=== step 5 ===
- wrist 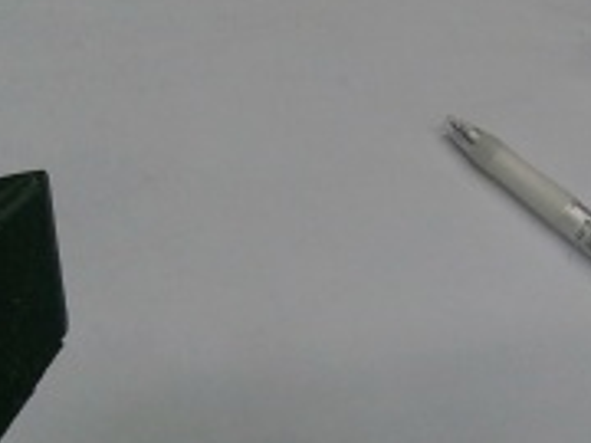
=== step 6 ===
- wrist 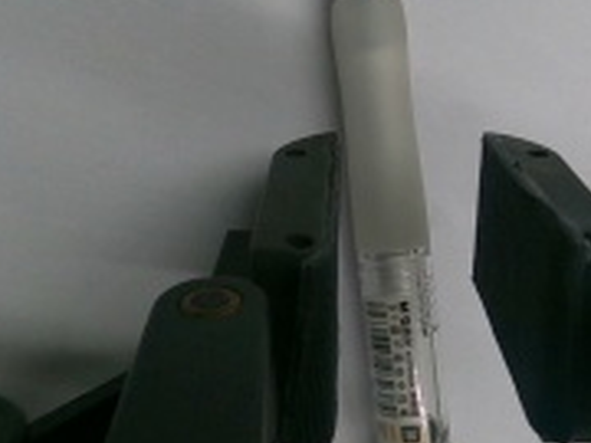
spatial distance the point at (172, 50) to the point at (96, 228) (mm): 27
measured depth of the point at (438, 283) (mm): 125
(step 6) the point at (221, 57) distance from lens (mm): 105
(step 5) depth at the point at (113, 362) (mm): 185
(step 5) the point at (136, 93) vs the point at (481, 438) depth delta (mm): 78
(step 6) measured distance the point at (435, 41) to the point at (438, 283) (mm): 43
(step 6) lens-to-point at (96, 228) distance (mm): 98
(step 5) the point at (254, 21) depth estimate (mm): 291
